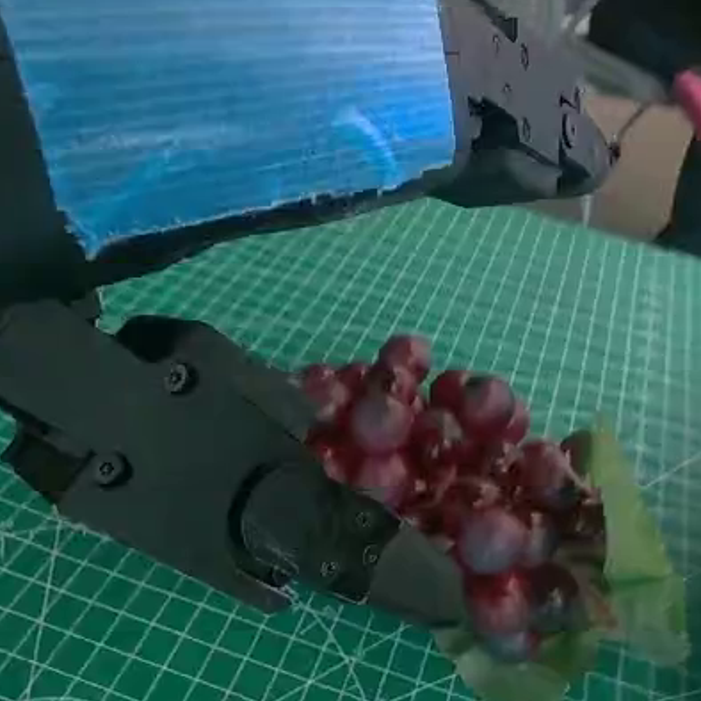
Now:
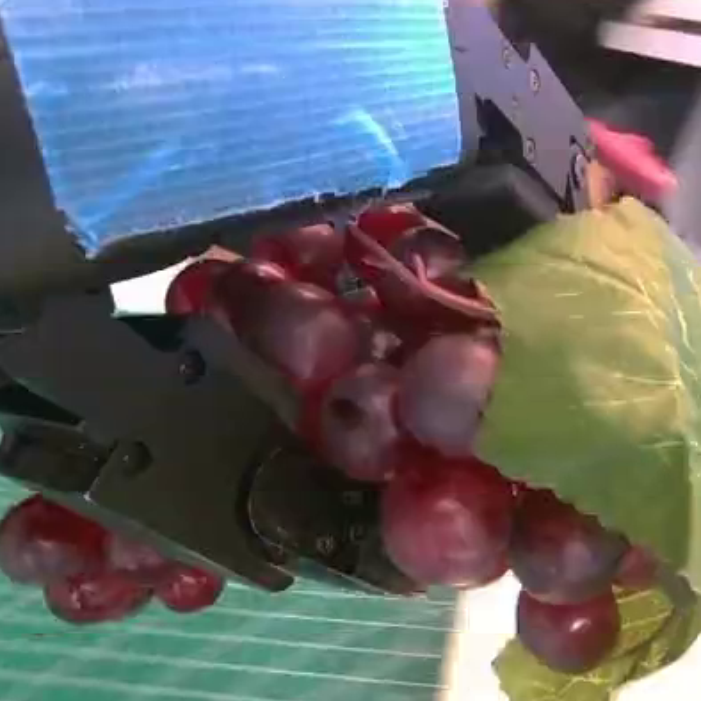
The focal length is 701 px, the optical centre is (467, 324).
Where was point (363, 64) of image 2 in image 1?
moved
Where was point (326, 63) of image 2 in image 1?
moved
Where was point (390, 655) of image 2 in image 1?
hidden
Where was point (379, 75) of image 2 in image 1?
moved
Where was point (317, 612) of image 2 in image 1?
hidden
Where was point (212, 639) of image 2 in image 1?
hidden
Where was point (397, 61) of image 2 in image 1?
moved
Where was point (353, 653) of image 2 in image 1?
hidden
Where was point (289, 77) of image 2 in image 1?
moved
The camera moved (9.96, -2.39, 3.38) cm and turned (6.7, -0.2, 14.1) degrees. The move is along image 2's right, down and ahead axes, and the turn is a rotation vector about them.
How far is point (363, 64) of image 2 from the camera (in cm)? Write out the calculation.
Same point in image 1: it moved, so can't triangulate
Depth by eye ~ 7.0 cm
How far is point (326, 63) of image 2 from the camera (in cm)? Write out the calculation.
Same point in image 1: it moved, so can't triangulate
Depth by eye ~ 6.7 cm
